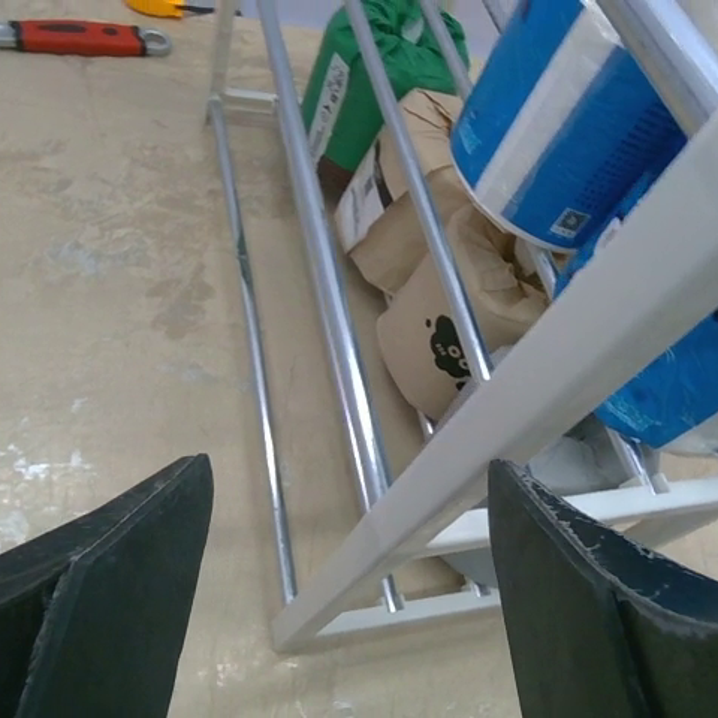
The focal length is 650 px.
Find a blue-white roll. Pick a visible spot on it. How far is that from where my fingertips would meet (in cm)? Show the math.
Where the fingertips would meet: at (348, 468), depth ≈ 14.8 cm
Blue-white roll: at (564, 130), depth ≈ 27.5 cm
Ahead = object depth - fingertip depth = 27.5 - 14.8 = 12.7 cm
Right of the fingertips ≈ 8.6 cm
Down from the fingertips ≈ -12.3 cm
Distance = √(ahead² + right² + down²) = √(12.7² + 8.6² + (-12.3)²) = 19.7 cm
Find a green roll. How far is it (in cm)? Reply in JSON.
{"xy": [338, 103], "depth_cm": 48.7}
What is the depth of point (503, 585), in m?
0.126
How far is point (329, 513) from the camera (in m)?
0.417
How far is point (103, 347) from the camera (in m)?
0.429
